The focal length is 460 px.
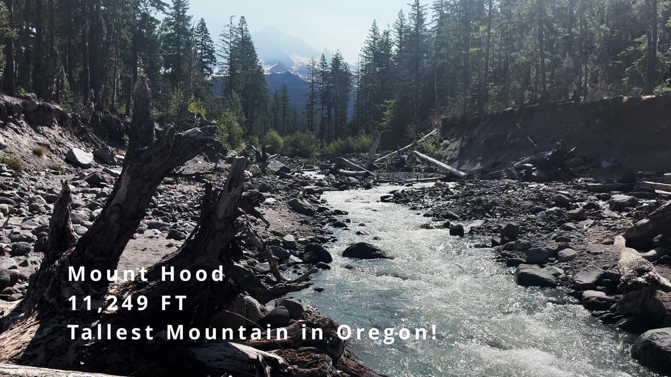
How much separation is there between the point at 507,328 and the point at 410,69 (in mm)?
56160

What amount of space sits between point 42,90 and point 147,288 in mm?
25034

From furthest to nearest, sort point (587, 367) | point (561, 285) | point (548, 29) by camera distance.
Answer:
point (548, 29)
point (561, 285)
point (587, 367)

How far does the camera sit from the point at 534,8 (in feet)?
104

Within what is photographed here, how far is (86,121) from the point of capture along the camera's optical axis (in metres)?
22.4

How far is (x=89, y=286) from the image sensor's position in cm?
481

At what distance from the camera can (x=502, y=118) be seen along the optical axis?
32.3m

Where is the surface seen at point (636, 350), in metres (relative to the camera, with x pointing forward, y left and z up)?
(6.60, -4.28, -2.31)

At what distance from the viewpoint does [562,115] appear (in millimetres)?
27922

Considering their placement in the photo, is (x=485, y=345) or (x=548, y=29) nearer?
(x=485, y=345)

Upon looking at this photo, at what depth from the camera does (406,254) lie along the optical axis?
12.5 metres

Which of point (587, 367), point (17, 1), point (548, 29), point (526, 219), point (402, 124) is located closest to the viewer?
point (587, 367)

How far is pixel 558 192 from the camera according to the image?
1833cm

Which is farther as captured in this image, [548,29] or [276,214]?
[548,29]

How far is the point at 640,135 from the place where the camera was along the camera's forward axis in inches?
910

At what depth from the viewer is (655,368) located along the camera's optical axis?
6.26 m

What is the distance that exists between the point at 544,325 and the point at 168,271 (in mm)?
6268

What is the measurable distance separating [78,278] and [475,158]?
2939 centimetres

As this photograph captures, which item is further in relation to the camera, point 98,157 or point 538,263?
point 98,157

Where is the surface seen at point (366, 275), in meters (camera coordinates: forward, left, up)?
(10.77, -0.72, -2.02)

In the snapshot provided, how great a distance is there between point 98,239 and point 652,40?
28035 mm

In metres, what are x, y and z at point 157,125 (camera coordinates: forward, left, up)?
(16.06, 6.18, 2.19)

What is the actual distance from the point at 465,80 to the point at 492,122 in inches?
600
